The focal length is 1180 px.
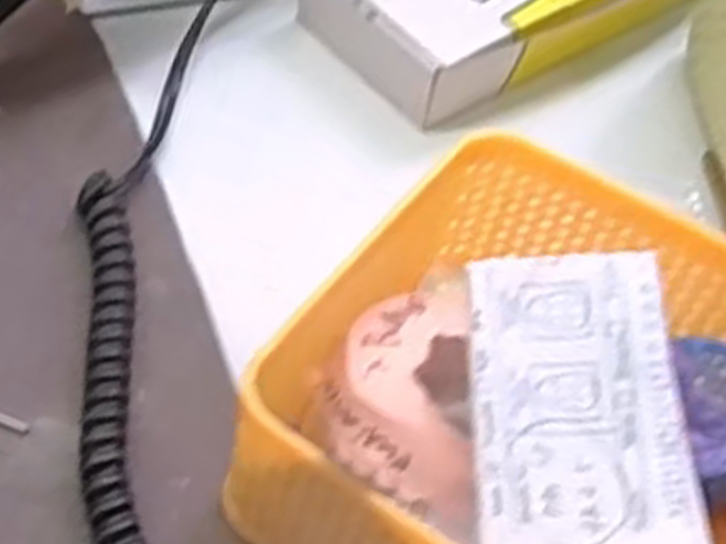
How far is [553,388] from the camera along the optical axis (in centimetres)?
32.1

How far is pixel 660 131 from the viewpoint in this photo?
19.50 inches

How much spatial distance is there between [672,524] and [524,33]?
0.21 metres

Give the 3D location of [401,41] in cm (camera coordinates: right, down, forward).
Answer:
(1.1, -8.2, 44.5)

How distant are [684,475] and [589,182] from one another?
0.09 metres

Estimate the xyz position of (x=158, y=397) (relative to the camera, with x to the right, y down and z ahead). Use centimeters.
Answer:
(-6.3, 3.9, 36.1)

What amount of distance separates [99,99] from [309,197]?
8.9 centimetres

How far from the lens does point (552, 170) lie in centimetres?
36.7

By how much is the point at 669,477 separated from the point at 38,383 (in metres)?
0.18

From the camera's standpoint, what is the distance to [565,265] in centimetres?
33.2

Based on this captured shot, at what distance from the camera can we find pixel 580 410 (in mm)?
318

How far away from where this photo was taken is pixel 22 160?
419 mm

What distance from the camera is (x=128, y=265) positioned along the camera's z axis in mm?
384

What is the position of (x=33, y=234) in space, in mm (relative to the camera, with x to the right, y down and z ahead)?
(-113, -14, 397)

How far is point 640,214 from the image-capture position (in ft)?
1.19

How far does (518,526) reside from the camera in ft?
1.00
